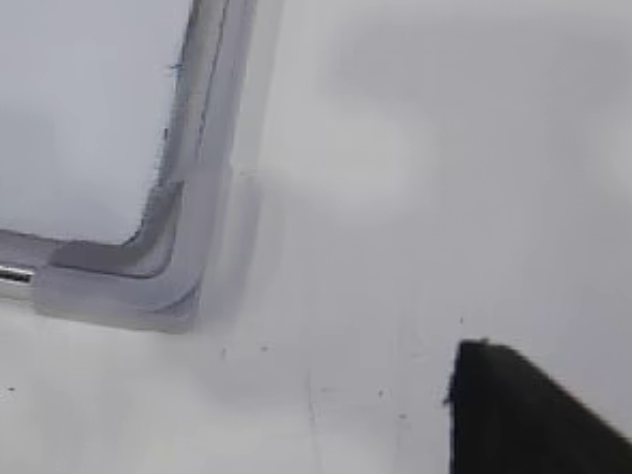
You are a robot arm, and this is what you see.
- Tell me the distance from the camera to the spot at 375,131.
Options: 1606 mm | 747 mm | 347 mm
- 347 mm
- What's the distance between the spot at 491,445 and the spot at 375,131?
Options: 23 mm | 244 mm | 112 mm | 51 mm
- 244 mm
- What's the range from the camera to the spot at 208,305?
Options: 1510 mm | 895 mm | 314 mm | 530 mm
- 314 mm
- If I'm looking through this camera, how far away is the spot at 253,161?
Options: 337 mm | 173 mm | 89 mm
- 337 mm
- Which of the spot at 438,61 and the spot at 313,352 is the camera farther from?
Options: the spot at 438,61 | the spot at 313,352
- the spot at 438,61
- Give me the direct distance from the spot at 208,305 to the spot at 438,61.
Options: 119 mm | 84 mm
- 119 mm
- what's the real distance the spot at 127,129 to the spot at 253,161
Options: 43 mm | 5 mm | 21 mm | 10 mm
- 43 mm
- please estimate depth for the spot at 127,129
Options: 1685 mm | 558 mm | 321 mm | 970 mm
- 321 mm
